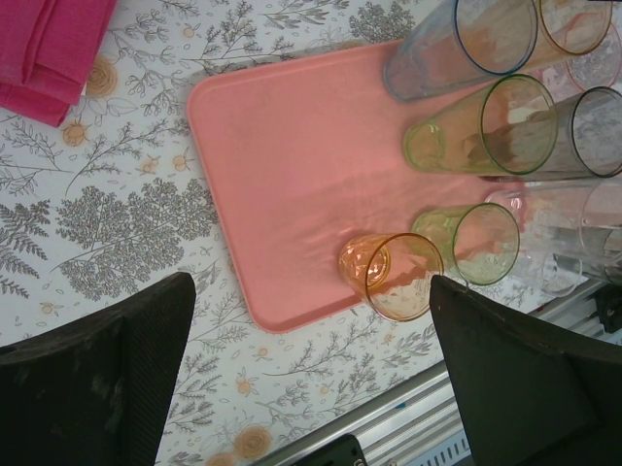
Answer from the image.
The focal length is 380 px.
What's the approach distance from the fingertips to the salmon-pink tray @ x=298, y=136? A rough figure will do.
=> 10 inches
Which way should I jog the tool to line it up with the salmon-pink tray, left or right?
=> left
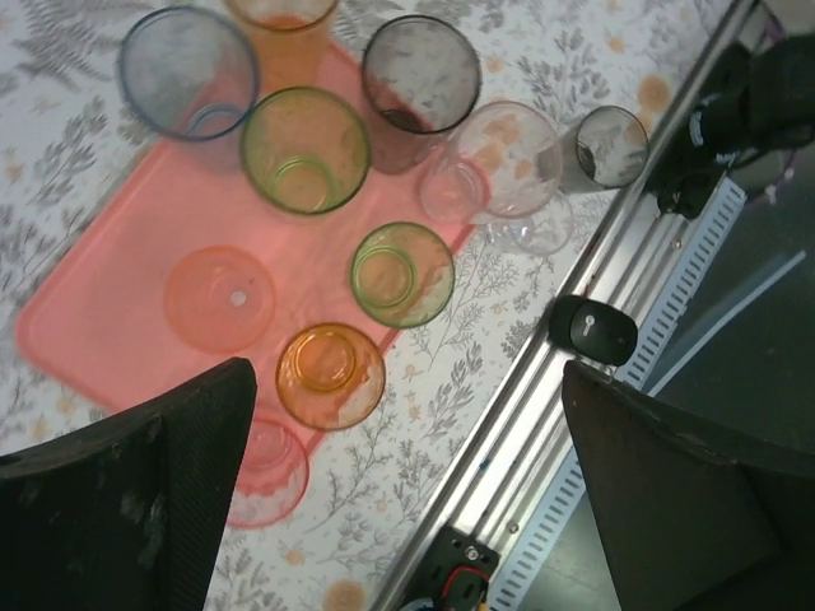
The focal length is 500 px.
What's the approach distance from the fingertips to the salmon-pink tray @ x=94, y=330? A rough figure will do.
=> 7 inches
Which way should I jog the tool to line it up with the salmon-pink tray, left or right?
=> left
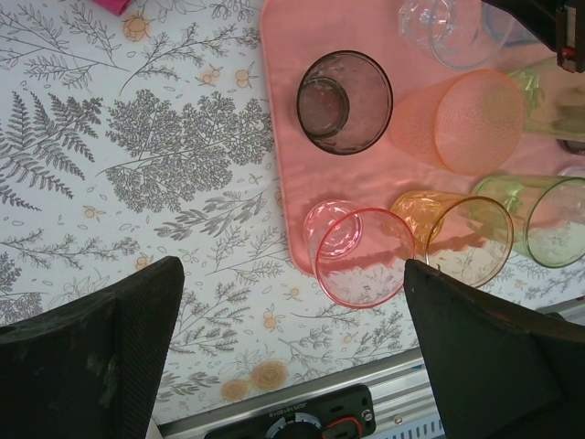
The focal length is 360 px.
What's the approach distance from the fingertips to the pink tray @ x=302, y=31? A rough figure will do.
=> 10 inches
